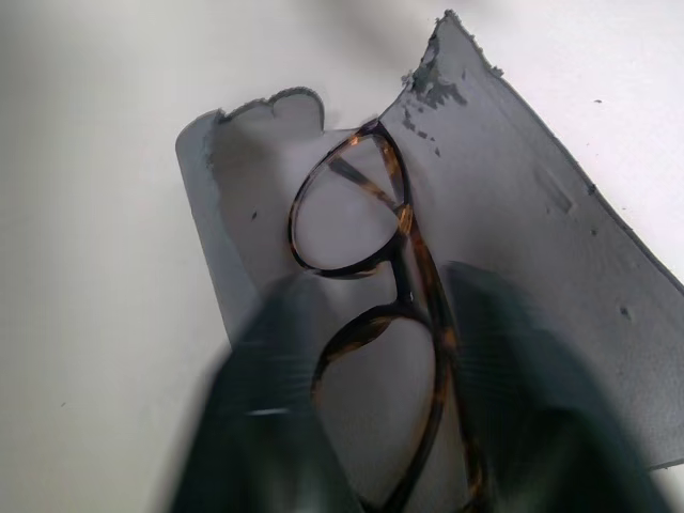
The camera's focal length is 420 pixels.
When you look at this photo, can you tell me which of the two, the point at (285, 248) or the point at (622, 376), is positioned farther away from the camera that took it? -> the point at (285, 248)
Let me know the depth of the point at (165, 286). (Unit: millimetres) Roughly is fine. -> about 130 millimetres
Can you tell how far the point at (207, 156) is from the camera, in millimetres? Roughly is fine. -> about 119 millimetres
